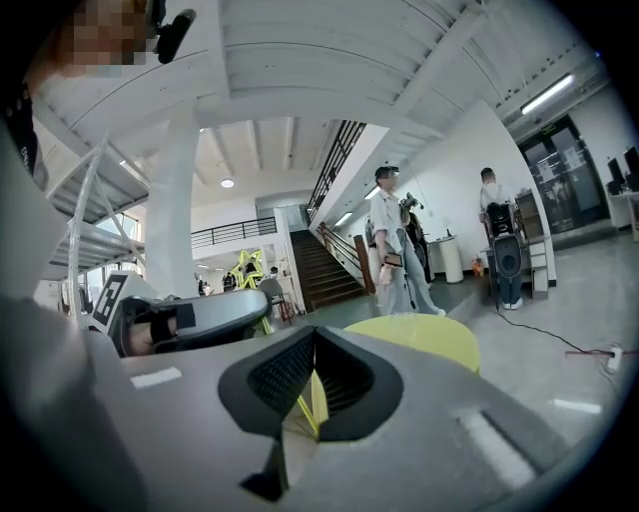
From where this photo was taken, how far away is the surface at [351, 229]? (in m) Depth: 5.269 metres.
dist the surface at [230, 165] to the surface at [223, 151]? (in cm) Around 92.7 centimetres, point to point.
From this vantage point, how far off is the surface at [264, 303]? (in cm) I'd estimate 12.0 centimetres.
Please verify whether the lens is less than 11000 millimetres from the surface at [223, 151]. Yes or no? yes
